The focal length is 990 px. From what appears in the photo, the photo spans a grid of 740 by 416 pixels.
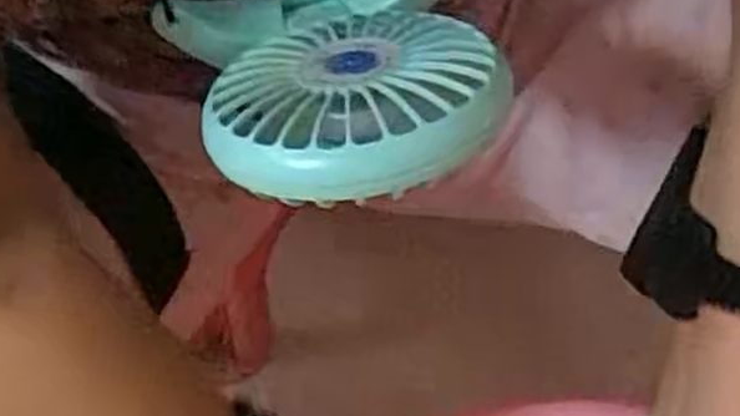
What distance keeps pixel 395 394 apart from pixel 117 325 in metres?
0.47

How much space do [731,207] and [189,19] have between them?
0.604ft

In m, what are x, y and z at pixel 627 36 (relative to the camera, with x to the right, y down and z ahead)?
(0.107, -0.071, 0.408)

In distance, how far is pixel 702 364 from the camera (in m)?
0.33

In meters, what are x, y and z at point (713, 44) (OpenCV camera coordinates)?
(0.131, -0.063, 0.377)

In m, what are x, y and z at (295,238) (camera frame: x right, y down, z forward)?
(-0.056, 0.023, 0.750)

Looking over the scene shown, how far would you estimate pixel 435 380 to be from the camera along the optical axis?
2.469ft

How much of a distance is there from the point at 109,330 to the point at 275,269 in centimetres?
45.5

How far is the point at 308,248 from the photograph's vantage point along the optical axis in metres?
0.75

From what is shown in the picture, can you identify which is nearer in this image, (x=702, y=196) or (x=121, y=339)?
(x=121, y=339)

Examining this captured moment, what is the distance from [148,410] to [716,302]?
7.26 inches

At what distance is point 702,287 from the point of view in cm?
33.4

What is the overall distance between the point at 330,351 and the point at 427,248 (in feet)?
0.36

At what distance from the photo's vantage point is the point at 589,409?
41.1cm

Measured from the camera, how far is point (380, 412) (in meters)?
0.74

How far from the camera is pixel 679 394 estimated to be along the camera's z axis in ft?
1.10

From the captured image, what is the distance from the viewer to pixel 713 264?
33.0 cm

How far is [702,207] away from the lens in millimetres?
340

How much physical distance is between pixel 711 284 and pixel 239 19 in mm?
176
